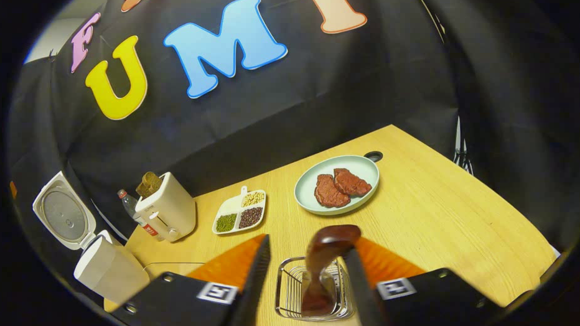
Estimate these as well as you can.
Input: Give me the depth of the spot at [320, 38]. Give it in mm. Leave out the unit.
Output: 505
Input: I want the one farther from the camera, the spot at [416, 83] or the spot at [302, 4].
Output: spot at [416, 83]
Input: Which one's further back, the spot at [170, 197] or the spot at [396, 175]?
Output: spot at [170, 197]
Input: the depth at the spot at [334, 178]? Give it in mm. Leave out the unit.
Output: 463
Input: Quick one: depth of the spot at [259, 160]? Give it in mm. Leave out the unit.
Output: 688
Input: What's the straight distance from the spot at [396, 175] over to the spot at [259, 160]? Give it in mm. Leave out the unit.
Output: 450
